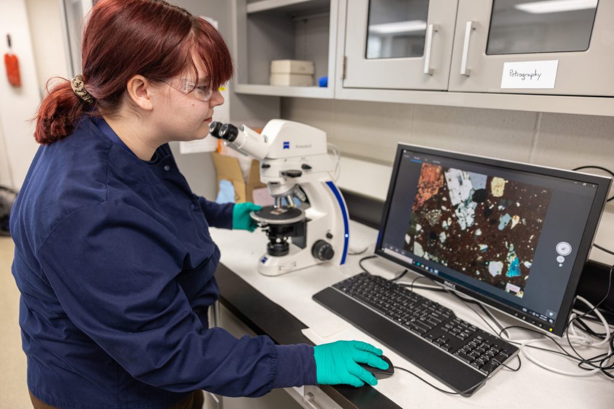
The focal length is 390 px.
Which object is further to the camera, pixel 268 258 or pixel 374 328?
pixel 268 258

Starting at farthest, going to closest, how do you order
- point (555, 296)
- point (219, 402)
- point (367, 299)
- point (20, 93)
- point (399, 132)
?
1. point (20, 93)
2. point (399, 132)
3. point (219, 402)
4. point (367, 299)
5. point (555, 296)

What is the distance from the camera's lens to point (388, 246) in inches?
51.5

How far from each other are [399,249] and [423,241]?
9 centimetres

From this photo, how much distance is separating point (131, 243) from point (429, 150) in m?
0.89

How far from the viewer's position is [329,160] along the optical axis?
1366 millimetres

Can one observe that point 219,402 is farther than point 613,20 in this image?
Yes

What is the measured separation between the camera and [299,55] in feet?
6.64

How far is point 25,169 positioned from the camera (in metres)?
4.14

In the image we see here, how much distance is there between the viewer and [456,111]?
1442mm

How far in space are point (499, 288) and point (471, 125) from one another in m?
0.64

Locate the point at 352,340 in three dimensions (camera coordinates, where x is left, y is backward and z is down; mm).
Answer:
(-108, -912, 320)

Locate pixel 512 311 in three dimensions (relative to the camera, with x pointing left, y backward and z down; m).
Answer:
(-0.54, -1.02, 0.28)

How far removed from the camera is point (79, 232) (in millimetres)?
674

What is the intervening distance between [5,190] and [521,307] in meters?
4.44

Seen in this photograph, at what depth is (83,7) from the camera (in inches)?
59.0

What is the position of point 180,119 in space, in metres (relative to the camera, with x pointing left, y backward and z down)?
(0.27, -0.82, -0.18)

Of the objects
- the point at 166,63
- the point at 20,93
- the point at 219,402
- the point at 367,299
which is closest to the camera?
the point at 166,63

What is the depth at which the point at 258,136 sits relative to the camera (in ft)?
3.90

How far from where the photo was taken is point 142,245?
727 millimetres

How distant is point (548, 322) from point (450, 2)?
33.0 inches

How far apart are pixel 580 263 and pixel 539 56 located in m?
0.49

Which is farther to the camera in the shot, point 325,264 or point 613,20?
point 325,264
